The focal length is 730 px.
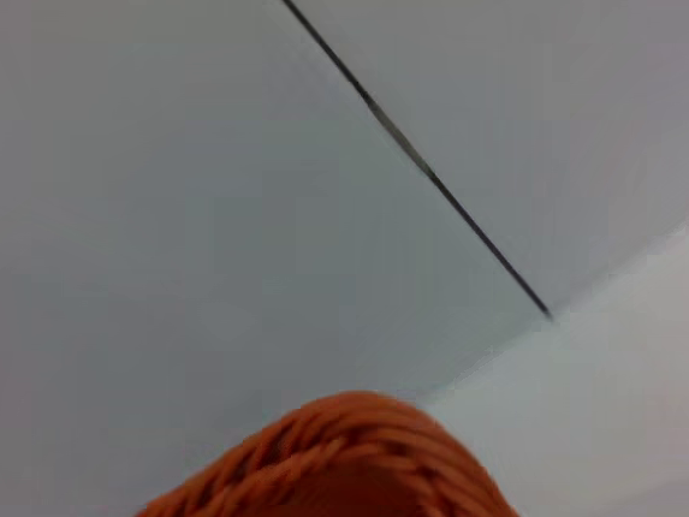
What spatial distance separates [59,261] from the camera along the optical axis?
402 millimetres

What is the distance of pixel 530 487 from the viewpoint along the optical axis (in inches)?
16.04

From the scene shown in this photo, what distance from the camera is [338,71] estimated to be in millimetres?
367

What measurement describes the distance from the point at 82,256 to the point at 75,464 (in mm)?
151

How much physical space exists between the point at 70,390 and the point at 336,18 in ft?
0.879

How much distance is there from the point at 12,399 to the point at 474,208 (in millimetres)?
294

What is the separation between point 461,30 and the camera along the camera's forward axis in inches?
13.49

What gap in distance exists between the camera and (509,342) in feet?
1.539

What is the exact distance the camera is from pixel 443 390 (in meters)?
0.475

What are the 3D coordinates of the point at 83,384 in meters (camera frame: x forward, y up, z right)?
(0.441, -0.075, -0.156)

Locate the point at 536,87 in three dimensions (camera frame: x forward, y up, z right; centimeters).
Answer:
(35.7, 8.4, 9.4)

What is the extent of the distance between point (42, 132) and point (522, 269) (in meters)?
0.277

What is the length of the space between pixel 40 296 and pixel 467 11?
273 millimetres

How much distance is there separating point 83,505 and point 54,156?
0.242 m

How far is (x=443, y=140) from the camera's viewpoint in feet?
1.255

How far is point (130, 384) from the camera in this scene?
44.6cm

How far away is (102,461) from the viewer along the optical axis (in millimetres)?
472

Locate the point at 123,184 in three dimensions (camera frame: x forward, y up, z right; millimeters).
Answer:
(393, 40, -119)
